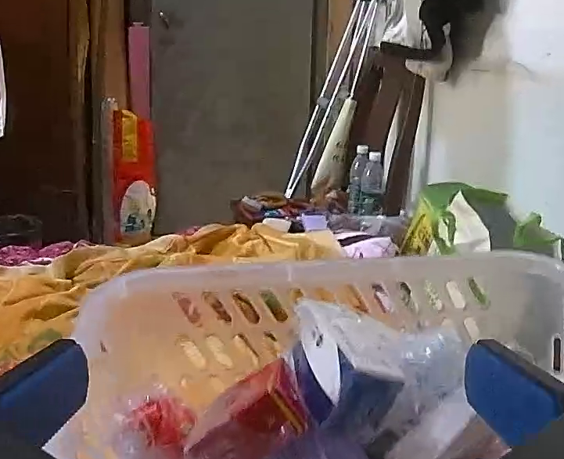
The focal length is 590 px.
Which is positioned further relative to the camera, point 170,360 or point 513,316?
point 513,316

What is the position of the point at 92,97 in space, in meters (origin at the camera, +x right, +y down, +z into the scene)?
(-0.820, -0.568, 2.390)

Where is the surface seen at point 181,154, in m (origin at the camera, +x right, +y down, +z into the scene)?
(-0.461, -0.343, 2.647)

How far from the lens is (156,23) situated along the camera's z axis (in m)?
2.44

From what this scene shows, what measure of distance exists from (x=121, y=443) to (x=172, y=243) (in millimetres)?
1042

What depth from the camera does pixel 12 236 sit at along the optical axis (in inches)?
85.77

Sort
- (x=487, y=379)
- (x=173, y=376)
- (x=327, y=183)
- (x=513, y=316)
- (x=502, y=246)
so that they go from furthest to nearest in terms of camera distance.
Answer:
(x=327, y=183), (x=502, y=246), (x=513, y=316), (x=173, y=376), (x=487, y=379)

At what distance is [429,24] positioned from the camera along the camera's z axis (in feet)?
4.08

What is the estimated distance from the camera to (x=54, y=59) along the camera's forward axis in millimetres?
2092

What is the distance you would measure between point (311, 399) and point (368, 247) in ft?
3.03

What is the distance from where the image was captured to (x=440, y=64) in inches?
53.45

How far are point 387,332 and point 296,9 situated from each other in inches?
99.77

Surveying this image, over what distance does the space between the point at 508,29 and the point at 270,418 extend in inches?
46.54

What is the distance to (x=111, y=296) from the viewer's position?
0.977 feet

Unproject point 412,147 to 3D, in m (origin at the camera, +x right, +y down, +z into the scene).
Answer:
(0.378, -0.235, 1.650)

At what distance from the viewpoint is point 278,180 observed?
2765 mm

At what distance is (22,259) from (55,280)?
13.9 cm

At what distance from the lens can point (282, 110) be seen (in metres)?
2.69

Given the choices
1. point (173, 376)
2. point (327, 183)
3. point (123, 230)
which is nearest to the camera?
point (173, 376)

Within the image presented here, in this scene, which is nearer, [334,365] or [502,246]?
[334,365]

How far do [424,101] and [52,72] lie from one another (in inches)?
56.23

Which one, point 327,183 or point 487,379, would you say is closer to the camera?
point 487,379

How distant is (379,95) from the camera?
1741 mm
